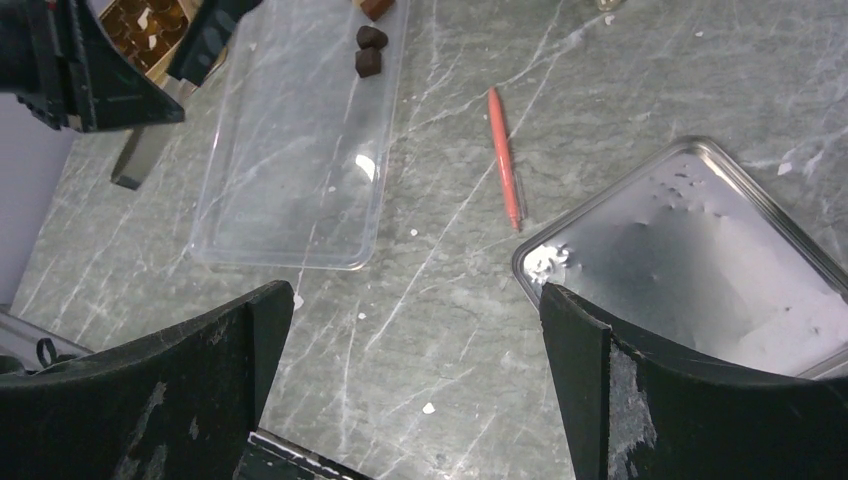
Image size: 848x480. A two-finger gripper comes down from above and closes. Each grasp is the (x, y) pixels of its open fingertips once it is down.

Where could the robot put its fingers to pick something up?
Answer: [[346, 56], [401, 40]]

